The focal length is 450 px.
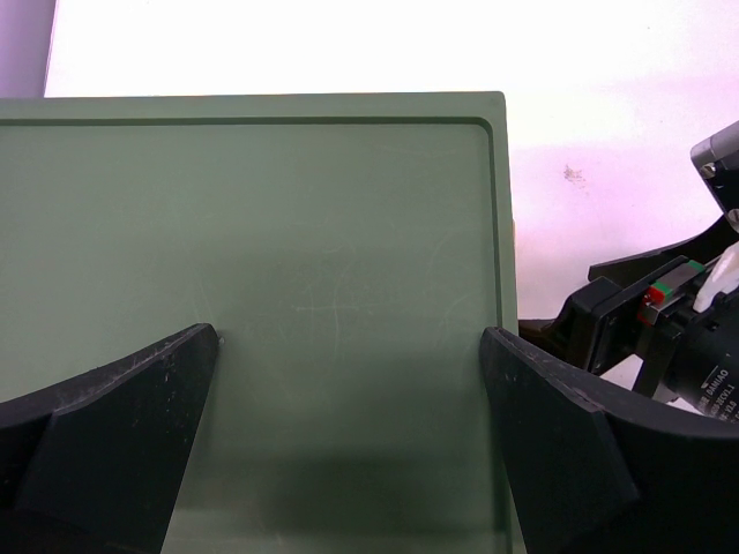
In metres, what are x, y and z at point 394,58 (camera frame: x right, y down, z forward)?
(0.027, -0.212, 0.420)

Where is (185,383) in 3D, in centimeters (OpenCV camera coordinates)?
(-5.0, 2.8, 12.6)

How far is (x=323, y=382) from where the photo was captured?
0.499 feet

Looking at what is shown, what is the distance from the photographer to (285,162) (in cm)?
16.8

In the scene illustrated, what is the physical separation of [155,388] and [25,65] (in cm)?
51.9

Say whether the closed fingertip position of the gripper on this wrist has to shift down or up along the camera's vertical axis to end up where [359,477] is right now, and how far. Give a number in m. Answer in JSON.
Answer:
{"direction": "down", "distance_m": 0.046}

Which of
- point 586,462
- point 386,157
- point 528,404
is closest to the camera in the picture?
point 586,462

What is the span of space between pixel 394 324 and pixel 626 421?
0.298 ft

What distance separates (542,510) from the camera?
10.0 centimetres

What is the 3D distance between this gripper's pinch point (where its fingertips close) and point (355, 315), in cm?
0.9

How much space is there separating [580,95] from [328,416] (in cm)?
39.1

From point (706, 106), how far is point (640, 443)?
1.511 ft

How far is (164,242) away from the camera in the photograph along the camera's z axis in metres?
0.163

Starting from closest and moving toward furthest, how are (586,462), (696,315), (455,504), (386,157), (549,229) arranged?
(586,462), (455,504), (386,157), (696,315), (549,229)

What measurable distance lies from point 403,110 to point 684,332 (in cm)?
15.2

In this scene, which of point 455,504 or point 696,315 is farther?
point 696,315

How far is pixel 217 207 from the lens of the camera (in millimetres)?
165

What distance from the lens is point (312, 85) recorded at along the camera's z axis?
41.7cm

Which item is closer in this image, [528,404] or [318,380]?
[528,404]

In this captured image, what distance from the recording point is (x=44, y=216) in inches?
6.51

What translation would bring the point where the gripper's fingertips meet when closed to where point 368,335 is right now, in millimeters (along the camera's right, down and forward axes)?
(7, 0, 5)

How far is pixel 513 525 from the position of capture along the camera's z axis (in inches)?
5.59

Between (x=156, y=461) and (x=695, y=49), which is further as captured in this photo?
(x=695, y=49)

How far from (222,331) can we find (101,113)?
0.096 m

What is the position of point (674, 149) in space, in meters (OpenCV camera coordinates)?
(0.271, -0.118, 0.390)

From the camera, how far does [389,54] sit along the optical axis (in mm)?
421

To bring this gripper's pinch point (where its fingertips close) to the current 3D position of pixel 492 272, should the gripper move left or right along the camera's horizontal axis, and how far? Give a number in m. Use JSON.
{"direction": "right", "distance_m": 0.050}
